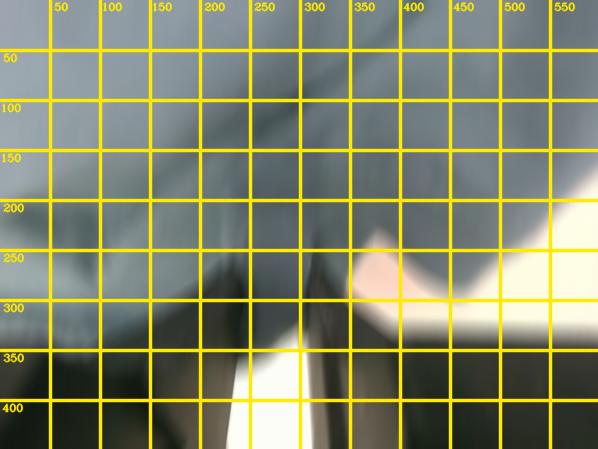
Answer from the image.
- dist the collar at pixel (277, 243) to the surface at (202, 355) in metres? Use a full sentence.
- The straight-line distance between the collar at pixel (277, 243) and the surface at (202, 355) is 0.062 m.
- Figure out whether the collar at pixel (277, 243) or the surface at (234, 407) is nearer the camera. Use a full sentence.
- Of the surface at (234, 407) and the collar at pixel (277, 243), the one in front from the camera's view is the collar at pixel (277, 243).
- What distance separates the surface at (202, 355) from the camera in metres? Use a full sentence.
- Relative to the camera, the surface at (202, 355) sits at a depth of 0.086 m.
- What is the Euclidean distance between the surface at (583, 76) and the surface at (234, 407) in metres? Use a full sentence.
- A string stretched from the surface at (583, 76) to the surface at (234, 407) would measure 0.190 m.
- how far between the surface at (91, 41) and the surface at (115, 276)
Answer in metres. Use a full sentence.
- Measured in 3D, the distance from the surface at (91, 41) to the surface at (115, 276) is 0.088 m.
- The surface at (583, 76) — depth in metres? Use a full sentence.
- In this image, the depth of the surface at (583, 76) is roughly 0.133 m.
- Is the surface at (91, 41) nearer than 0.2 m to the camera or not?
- yes
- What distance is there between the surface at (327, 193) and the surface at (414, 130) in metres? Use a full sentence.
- Taking depth into account, the surface at (327, 193) and the surface at (414, 130) are 0.037 m apart.
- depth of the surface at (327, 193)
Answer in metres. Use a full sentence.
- As far as I can tell, the surface at (327, 193) is 0.144 m from the camera.
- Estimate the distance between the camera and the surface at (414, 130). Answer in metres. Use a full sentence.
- The surface at (414, 130) appears at a camera distance of 0.141 m.
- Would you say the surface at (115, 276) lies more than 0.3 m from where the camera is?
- no
